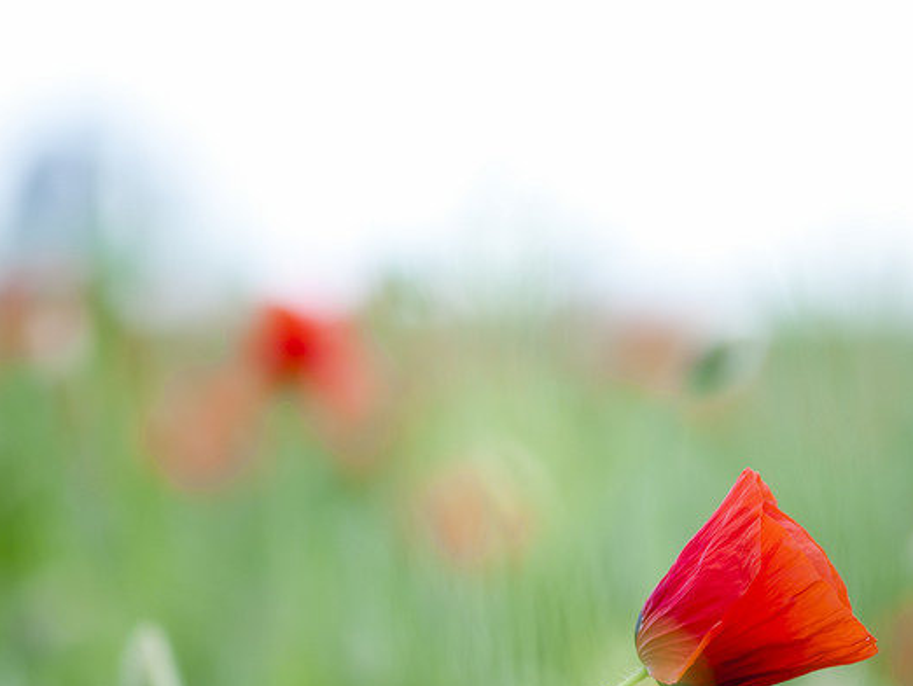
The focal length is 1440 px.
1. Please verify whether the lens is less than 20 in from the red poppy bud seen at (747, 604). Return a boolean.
True
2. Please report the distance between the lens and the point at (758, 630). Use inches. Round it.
11 in.
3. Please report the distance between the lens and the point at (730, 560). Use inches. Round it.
11 in.
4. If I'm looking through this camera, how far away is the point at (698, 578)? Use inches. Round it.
11 in.
